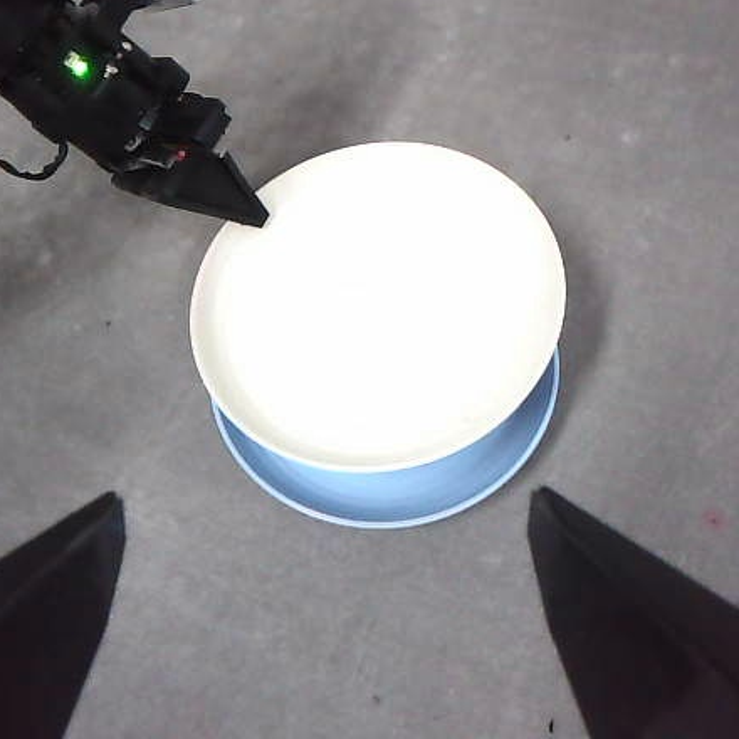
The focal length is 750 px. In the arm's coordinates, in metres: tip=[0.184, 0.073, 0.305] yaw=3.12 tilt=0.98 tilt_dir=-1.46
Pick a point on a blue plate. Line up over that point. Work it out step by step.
Blue plate: pixel (447, 477)
Spot straight below the gripper: (434, 734)
Gap right in the image: about 0.016 m
Gap up in the image: about 0.120 m
Image right, in the arm's axes = (cos(yaw), sin(yaw)) = (cos(3.12), sin(3.12)) = (-1.000, 0.022)
Image up, in the arm's axes = (-sin(yaw), cos(yaw)) = (-0.022, -1.000)
Move = gap right * image right + gap up * image up = 0.016 * (-1.000, 0.022) + 0.120 * (-0.022, -1.000) = (-0.019, -0.120) m
Goal = tip + move = (0.184, 0.073) + (-0.019, -0.120) = (0.165, -0.047) m
Length of the move = sqrt((-0.019)^2 + (-0.120)^2) = 0.121 m
Lined up before moving (within 0.02 m)? 0.121 >= 0.02, so no
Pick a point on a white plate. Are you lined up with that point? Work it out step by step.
White plate: pixel (380, 304)
Spot straight below the gripper: (434, 734)
Gap right in the image: about -0.013 m
Gap up in the image: about 0.213 m
Image right, in the arm's axes = (cos(yaw), sin(yaw)) = (cos(3.12), sin(3.12)) = (-1.000, 0.022)
Image up, in the arm's axes = (-sin(yaw), cos(yaw)) = (-0.022, -1.000)
Move = gap right * image right + gap up * image up = -0.013 * (-1.000, 0.022) + 0.213 * (-0.022, -1.000) = (0.008, -0.213) m
Goal = tip + move = (0.184, 0.073) + (0.008, -0.213) = (0.192, -0.140) m
Length of the move = sqrt(0.008^2 + (-0.213)^2) = 0.213 m
Lined up (within 0.02 m)? 0.213 >= 0.02, so no
